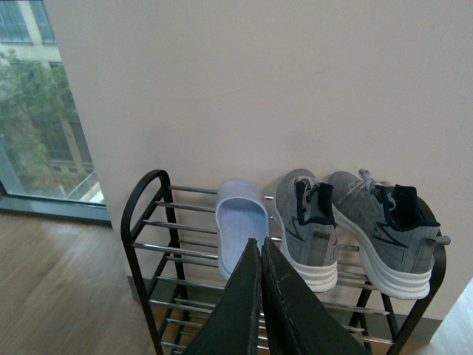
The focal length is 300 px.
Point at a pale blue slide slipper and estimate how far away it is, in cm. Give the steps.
Position in the image: (241, 228)
Edge pixels: (217, 230), (269, 227)
Size in pixels = sqrt((269 - 217)^2 + (230 - 227)^2) = 52 px
Actual size ≈ 8.8 cm
Distance from the camera = focal length * actual size / size in pixels = 300 * 8.8 / 52 = 50.8 cm
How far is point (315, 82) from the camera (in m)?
0.505
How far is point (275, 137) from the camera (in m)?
0.569
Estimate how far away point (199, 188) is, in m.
0.661
